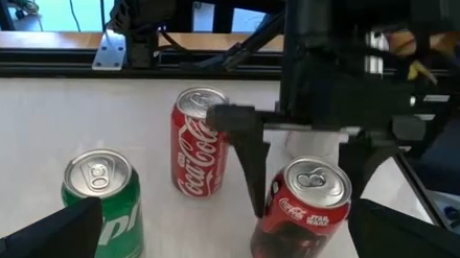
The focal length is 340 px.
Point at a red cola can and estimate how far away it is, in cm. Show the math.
Pixel: (306, 213)
Edges: (265, 206), (335, 231)
Span in pixels = √((335 - 265)² + (231 - 206)²) = 74 px
Actual span ≈ 5.7 cm
Depth = focal length · actual span / span in pixels = 340 · 5.7 / 74 = 26.2 cm
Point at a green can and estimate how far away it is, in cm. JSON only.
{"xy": [99, 174], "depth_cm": 26.8}
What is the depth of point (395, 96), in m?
0.242
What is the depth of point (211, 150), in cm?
34.4
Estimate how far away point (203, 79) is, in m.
0.584
